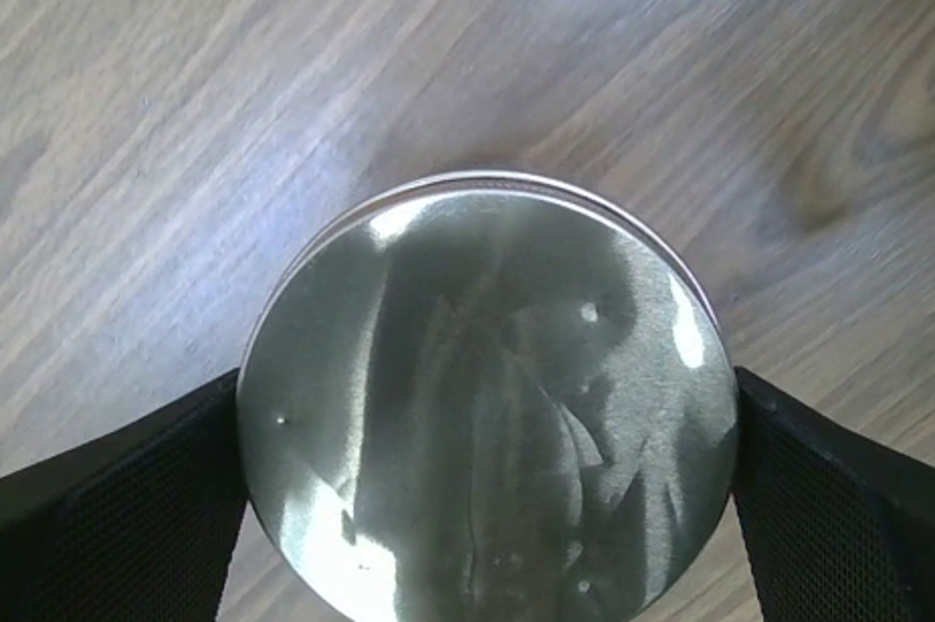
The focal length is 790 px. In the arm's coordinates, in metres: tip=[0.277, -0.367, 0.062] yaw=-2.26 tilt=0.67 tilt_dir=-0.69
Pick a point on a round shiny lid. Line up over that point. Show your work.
Round shiny lid: pixel (485, 398)
Where the gripper would land: (486, 385)
Gap right in the image ~ 0.001 m
Gap up in the image ~ 0.008 m
Image right, in the arm's axes = (cos(yaw), sin(yaw)) = (cos(-2.26), sin(-2.26)) = (-0.636, -0.772)
Image up, in the arm's axes = (-sin(yaw), cos(yaw)) = (0.772, -0.636)
Move = gap right * image right + gap up * image up = 0.001 * (-0.636, -0.772) + 0.008 * (0.772, -0.636) = (0.006, -0.006) m
New position = tip + move = (0.277, -0.367) + (0.006, -0.006) = (0.283, -0.373) m
Distance to move = sqrt(0.006**2 + (-0.006)**2) = 0.008 m
Already lined up (within 0.02 m)? 0.008 < 0.02, so yes
